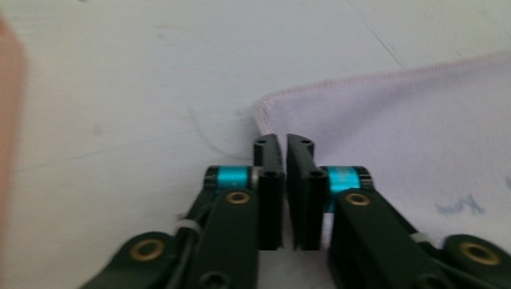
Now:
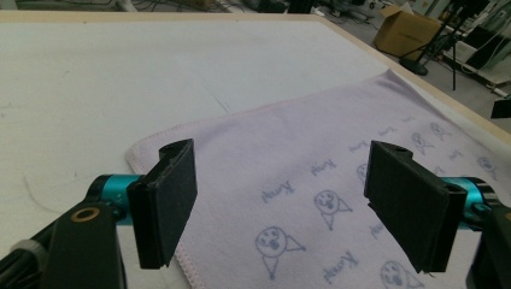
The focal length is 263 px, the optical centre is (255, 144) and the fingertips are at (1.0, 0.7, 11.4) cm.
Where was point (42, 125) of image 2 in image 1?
[197, 51]
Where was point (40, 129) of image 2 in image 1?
[196, 55]
